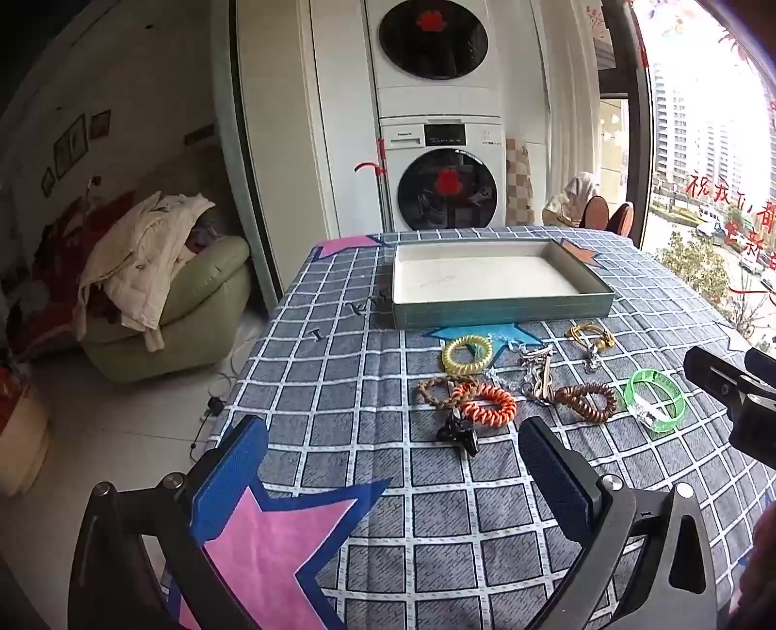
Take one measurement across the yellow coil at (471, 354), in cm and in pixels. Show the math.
Physical size ≈ 5.1 cm
Edge pixels: (442, 358), (492, 352)
Size in pixels = sqrt((492 - 442)^2 + (358 - 352)^2) = 50 px
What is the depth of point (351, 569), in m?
0.144
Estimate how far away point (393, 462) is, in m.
0.210
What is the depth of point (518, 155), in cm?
125.5
